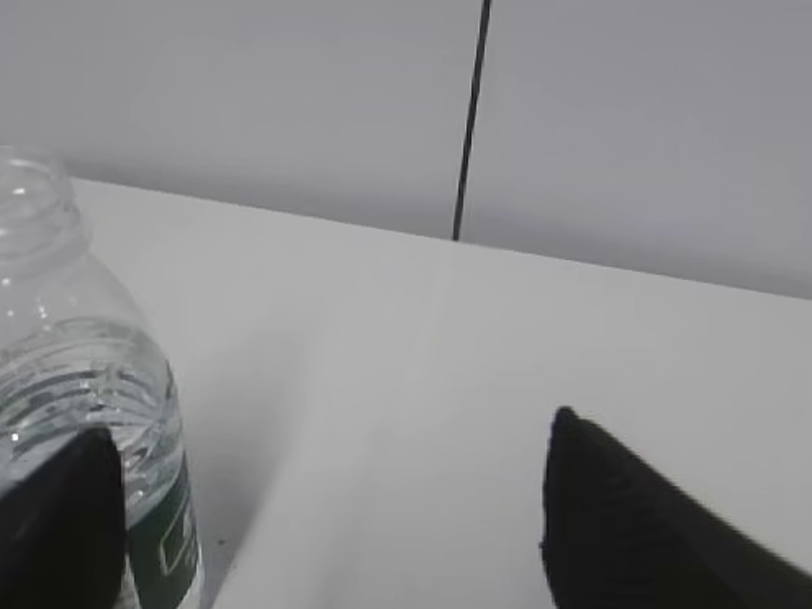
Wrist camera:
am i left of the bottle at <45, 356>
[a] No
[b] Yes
[a] No
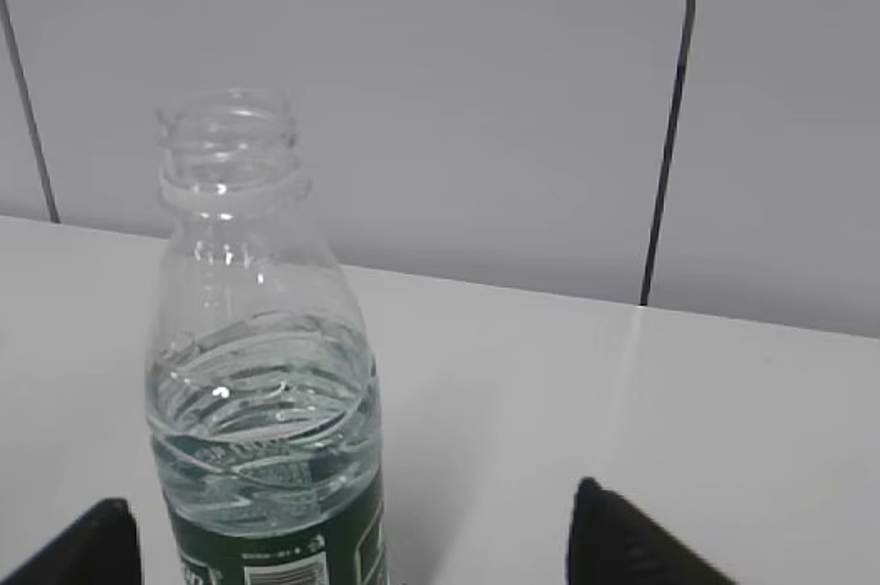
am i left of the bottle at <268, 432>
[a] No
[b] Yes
[a] No
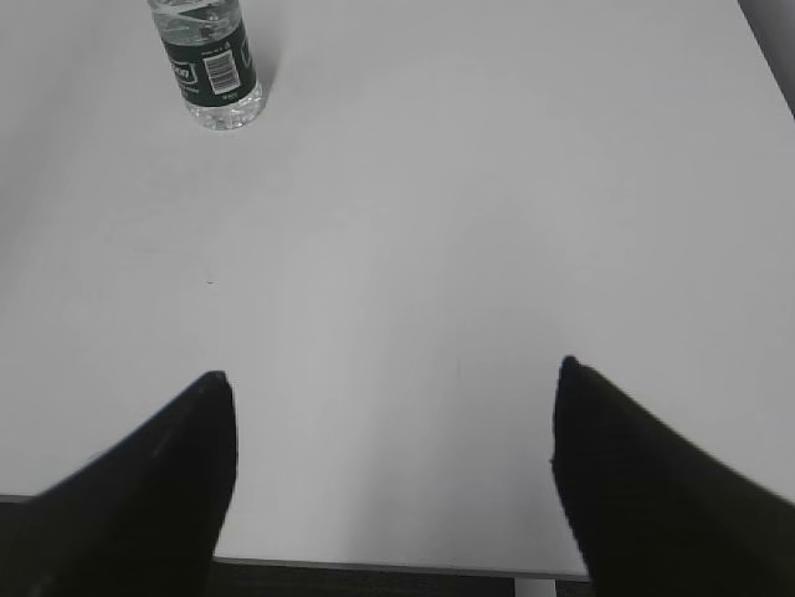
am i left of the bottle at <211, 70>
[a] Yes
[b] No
[b] No
